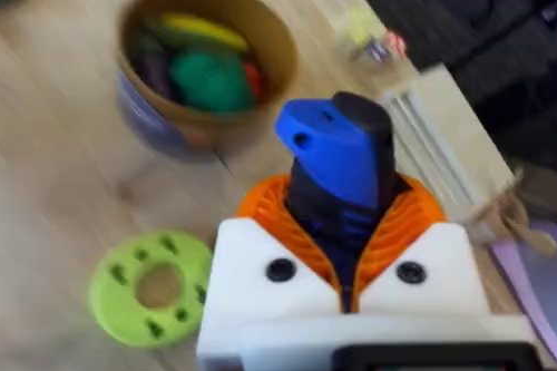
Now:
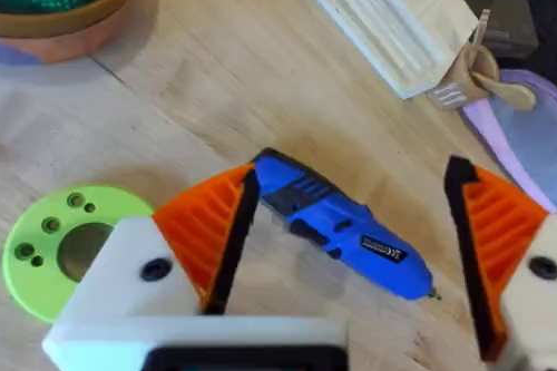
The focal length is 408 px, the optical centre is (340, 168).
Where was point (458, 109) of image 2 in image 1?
[487, 248]
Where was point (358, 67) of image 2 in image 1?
hidden
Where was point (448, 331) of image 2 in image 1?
out of view
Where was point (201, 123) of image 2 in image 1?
hidden
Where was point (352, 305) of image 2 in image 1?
out of view
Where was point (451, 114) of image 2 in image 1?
[481, 250]
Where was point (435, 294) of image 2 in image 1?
out of view
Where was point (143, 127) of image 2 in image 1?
[231, 203]
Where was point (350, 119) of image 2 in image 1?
hidden
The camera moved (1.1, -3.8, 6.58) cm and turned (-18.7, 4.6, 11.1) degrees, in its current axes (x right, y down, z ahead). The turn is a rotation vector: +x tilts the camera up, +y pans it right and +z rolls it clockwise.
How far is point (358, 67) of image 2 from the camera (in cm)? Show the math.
Same point in image 1: hidden, so can't triangulate
Depth by eye ≈ 43.2 cm
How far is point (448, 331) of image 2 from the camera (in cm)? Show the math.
Same point in image 1: out of view, so can't triangulate
Depth by eye ≈ 43.2 cm
